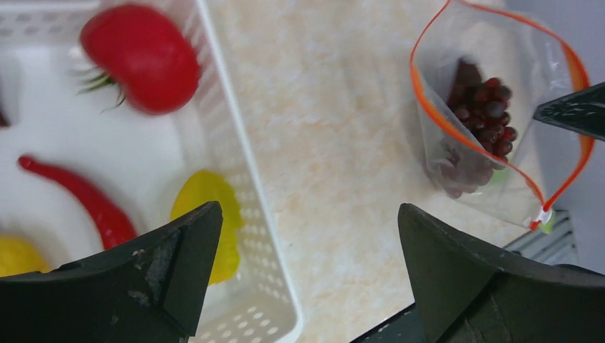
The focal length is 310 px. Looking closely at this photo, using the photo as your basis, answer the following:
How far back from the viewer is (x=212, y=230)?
137 millimetres

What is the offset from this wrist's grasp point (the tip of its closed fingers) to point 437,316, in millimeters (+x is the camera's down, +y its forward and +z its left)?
(29, -47, -43)

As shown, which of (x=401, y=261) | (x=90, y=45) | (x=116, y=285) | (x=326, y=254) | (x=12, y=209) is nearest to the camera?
(x=116, y=285)

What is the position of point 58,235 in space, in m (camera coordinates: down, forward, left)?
(0.050, 0.237, 0.194)

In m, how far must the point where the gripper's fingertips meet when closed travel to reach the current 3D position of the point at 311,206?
0.204

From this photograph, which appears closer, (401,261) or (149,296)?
(149,296)

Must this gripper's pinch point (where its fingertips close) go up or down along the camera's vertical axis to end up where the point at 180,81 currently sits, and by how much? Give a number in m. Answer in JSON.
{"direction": "up", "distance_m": 0.087}

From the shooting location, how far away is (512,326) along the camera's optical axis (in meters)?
0.065

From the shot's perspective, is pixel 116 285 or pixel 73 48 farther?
pixel 73 48

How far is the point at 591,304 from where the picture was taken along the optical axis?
0.047 m

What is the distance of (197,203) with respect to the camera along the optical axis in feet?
0.831

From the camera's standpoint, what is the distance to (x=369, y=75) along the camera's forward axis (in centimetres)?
41.3

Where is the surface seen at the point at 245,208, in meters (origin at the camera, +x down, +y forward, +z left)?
(0.031, 0.262, 0.052)

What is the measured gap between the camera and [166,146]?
28.1 centimetres

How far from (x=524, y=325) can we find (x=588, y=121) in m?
0.264

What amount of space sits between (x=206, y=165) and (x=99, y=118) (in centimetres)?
9.6

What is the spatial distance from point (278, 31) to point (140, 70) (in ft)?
0.601

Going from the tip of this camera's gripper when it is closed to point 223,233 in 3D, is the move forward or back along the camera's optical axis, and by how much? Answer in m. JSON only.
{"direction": "forward", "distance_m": 0.105}

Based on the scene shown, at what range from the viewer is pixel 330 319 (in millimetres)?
350

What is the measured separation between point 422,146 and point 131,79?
14.75 inches

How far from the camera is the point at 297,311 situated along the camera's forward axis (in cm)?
24.1

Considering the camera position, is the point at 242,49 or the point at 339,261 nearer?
the point at 242,49

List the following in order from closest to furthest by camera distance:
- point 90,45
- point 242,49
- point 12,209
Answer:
point 90,45 → point 12,209 → point 242,49

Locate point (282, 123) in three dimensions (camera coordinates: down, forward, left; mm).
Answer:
(-53, 343, 27)

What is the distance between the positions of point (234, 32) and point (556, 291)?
342 mm

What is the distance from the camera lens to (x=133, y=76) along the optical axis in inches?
8.40

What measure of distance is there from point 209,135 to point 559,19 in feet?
2.295
